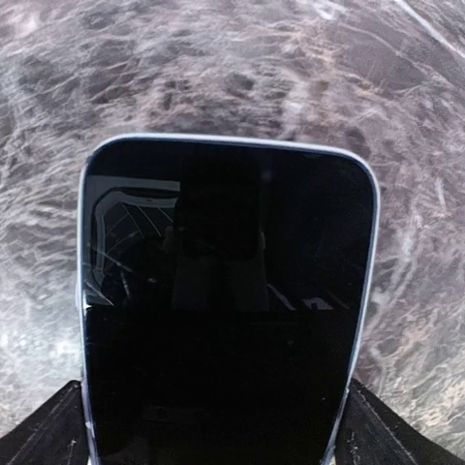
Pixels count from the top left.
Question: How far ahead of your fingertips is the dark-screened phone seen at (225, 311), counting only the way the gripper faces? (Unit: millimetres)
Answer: 8 mm in the pointing direction.

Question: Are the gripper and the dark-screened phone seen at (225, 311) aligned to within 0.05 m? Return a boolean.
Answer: true

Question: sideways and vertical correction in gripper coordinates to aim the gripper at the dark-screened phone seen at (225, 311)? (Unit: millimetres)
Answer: It's 3 mm to the right and 30 mm up.

